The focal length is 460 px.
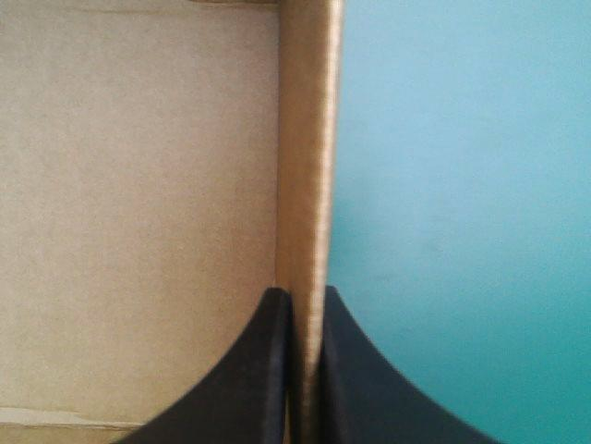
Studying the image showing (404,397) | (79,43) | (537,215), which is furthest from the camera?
(537,215)

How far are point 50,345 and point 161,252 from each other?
5.9 centimetres

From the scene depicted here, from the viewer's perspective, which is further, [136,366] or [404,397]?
[136,366]

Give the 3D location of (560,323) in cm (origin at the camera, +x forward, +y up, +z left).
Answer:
(20.9, -5.6, -12.1)

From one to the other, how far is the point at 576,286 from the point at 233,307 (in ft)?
0.504

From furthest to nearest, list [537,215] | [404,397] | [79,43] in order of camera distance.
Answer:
[537,215], [79,43], [404,397]

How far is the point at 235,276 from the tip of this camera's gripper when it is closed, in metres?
0.062

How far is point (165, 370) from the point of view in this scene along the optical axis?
0.606 ft

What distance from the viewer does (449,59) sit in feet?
0.635

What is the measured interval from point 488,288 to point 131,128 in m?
0.165

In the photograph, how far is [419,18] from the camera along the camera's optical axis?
191mm

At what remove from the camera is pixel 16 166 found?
0.559ft

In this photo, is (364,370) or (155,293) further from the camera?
(155,293)

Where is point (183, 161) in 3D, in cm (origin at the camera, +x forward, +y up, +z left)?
(17.1, 1.5, 4.2)

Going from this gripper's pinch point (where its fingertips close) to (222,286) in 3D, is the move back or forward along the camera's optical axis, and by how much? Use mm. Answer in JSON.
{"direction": "forward", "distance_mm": 57}

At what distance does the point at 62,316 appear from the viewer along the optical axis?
0.593 ft

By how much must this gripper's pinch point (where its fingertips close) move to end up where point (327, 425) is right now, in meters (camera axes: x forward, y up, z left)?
(-0.058, 0.001, -0.003)

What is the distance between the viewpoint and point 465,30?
0.192 m

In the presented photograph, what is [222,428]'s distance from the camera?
6.2cm

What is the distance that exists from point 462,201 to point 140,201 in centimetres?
13.5

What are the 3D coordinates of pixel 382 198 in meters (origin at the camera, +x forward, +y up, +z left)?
(0.199, 0.001, -0.039)

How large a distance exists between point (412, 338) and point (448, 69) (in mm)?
118

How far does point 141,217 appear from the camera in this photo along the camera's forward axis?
174mm

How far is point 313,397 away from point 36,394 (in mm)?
149

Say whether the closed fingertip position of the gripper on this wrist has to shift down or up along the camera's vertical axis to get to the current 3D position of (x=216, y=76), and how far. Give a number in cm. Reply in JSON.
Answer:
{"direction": "up", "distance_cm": 7.7}

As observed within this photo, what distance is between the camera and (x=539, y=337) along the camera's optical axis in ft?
0.686

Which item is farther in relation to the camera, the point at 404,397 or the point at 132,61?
the point at 132,61
